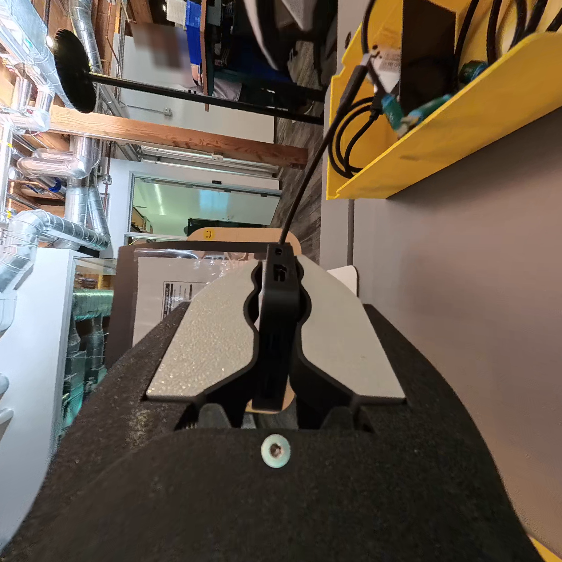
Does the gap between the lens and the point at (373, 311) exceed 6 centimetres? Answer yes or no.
yes

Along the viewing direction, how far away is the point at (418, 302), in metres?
0.342

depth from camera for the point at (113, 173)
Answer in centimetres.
370.4

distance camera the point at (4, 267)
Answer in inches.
82.1

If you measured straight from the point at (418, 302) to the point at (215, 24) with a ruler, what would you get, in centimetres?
248.0

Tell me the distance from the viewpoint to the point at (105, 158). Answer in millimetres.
3603

